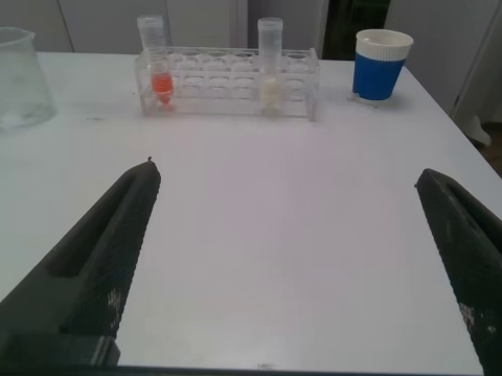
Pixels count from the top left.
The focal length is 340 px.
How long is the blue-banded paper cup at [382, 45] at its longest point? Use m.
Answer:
0.102m
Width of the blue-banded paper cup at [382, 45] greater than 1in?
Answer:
yes
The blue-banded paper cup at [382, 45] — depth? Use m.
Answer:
0.444m
